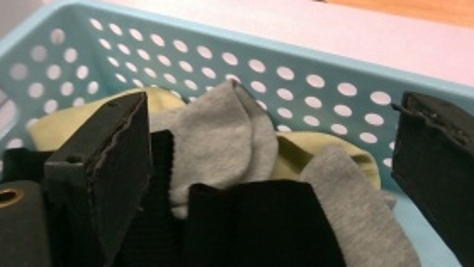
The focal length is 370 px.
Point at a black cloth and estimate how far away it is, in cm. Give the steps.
Pixel: (262, 249)
Opposite edges: (186, 238), (335, 238)
Size in pixels = 335 - 186 = 149 px
Real size ≈ 5.9 cm
Depth = focal length × real size / size in pixels = 370 × 5.9 / 149 = 14.7 cm
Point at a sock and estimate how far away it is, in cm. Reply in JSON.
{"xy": [378, 249], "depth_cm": 15.1}
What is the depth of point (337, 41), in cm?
28.6
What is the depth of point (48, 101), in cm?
22.3
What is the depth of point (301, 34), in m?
0.295
